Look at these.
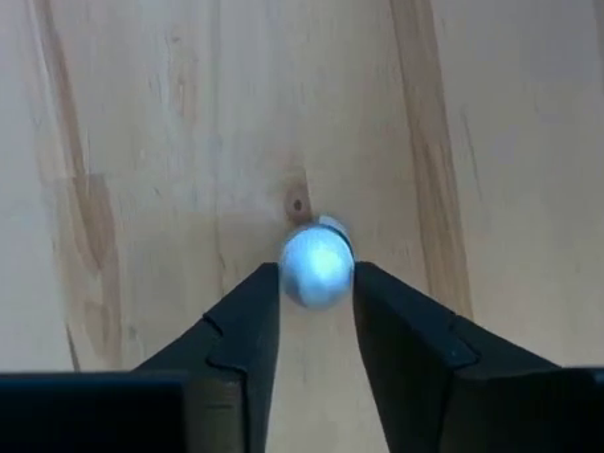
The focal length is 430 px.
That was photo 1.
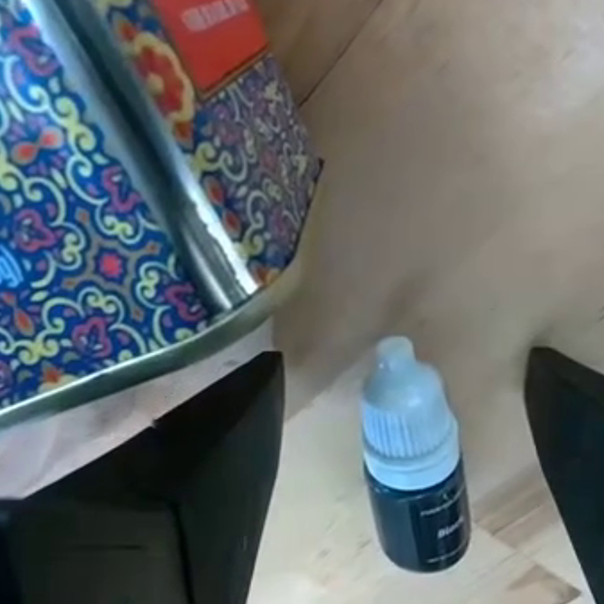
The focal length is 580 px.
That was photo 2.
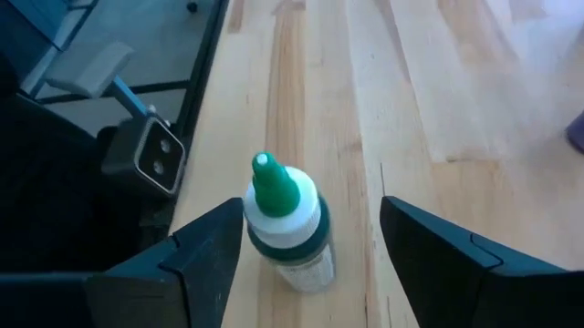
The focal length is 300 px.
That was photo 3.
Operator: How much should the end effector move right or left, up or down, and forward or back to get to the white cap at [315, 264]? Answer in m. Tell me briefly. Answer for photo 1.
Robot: Roughly 0.003m left, 0.006m up and 0.001m forward.
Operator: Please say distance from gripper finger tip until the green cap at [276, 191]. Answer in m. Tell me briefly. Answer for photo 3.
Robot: About 0.024m straight-line.
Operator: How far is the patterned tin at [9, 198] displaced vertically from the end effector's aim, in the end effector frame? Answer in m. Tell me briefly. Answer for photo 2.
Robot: Roughly 0.045m up.
